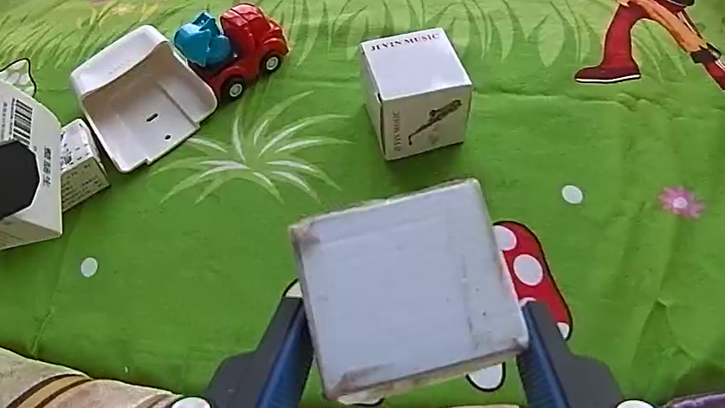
**Question:** Rotate the picture 90 degrees clockwise: which edge, bottom or top, is the toy truck now closer to?
**Answer:** Top

**Question:** Which side of the photo is the toy truck on, left or right?
**Answer:** Left

